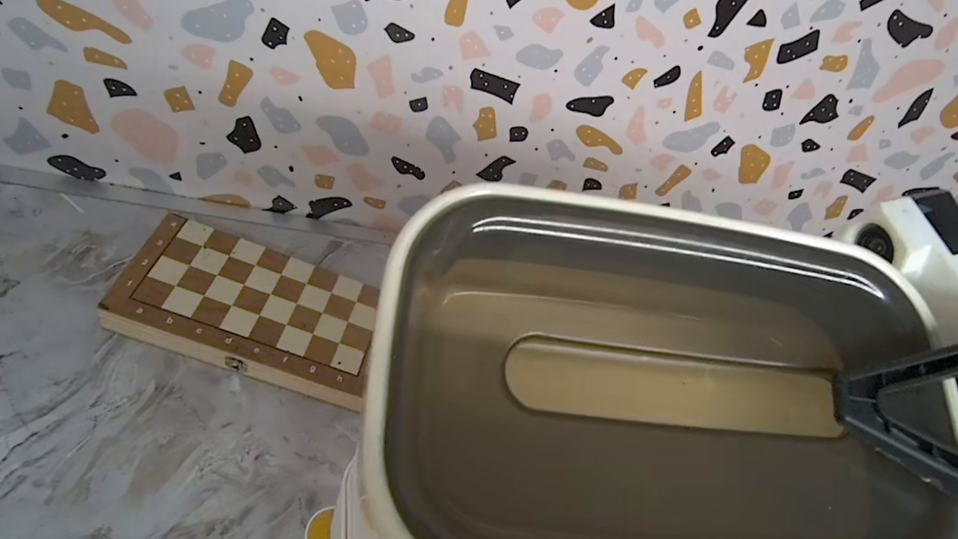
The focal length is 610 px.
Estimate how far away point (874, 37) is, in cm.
64.2
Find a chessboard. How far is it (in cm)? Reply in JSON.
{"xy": [211, 294], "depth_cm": 56.4}
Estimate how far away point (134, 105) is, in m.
0.590
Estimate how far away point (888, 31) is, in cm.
63.8
